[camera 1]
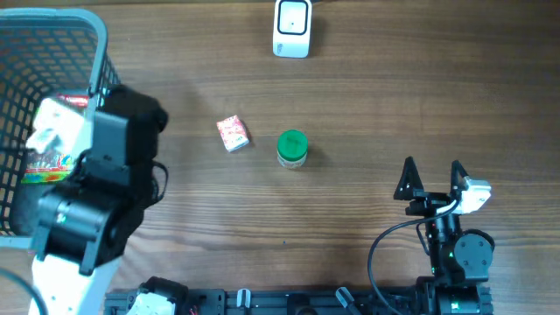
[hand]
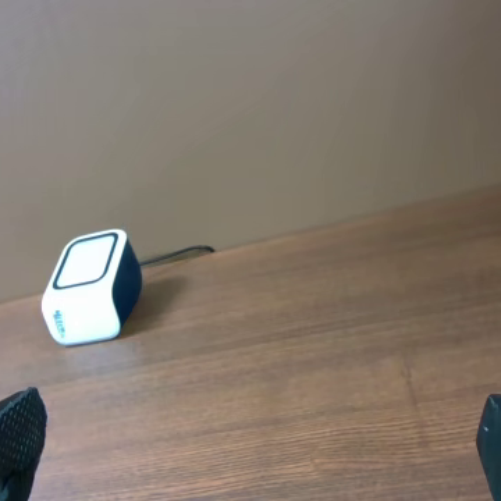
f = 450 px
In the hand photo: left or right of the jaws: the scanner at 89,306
Left
